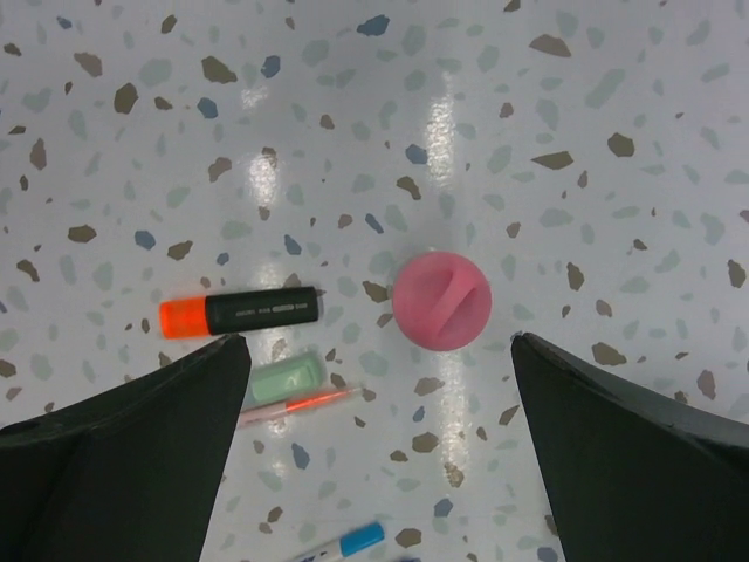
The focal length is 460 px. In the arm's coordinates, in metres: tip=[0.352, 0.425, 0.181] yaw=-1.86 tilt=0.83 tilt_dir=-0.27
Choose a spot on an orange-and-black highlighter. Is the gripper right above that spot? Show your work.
Orange-and-black highlighter: pixel (240, 312)
Where the gripper would land: (386, 302)
Gap right in the picture ≈ -0.096 m
Gap up in the picture ≈ -0.006 m
Picture right, in the arm's axes = (cos(yaw), sin(yaw)) = (cos(-1.86), sin(-1.86)) = (-0.285, -0.958)
Picture up, in the arm's axes = (-sin(yaw), cos(yaw)) = (0.958, -0.285)
Move = gap right × picture right + gap up × picture up = -0.096 × (-0.285, -0.958) + (-0.006) × (0.958, -0.285) = (0.022, 0.094) m
Goal = tip + move = (0.352, 0.425) + (0.022, 0.094) = (0.374, 0.519) m
Length of the move = √(0.022² + 0.094²) = 0.097 m
Lined up (within 0.02 m)? 0.097 ≥ 0.02, so no
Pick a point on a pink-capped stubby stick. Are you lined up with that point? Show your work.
Pink-capped stubby stick: pixel (439, 300)
Where the gripper would land: (386, 302)
Gap right in the picture ≈ 0.023 m
Gap up in the picture ≈ 0.012 m
Picture right, in the arm's axes = (cos(yaw), sin(yaw)) = (cos(-1.86), sin(-1.86)) = (-0.285, -0.958)
Picture up, in the arm's axes = (-sin(yaw), cos(yaw)) = (0.958, -0.285)
Move = gap right × picture right + gap up × picture up = 0.023 × (-0.285, -0.958) + 0.012 × (0.958, -0.285) = (0.005, -0.025) m
Goal = tip + move = (0.352, 0.425) + (0.005, -0.025) = (0.357, 0.400) m
Length of the move = √(0.005² + (-0.025)²) = 0.025 m
Lined up (within 0.02 m)? 0.025 ≥ 0.02, so no
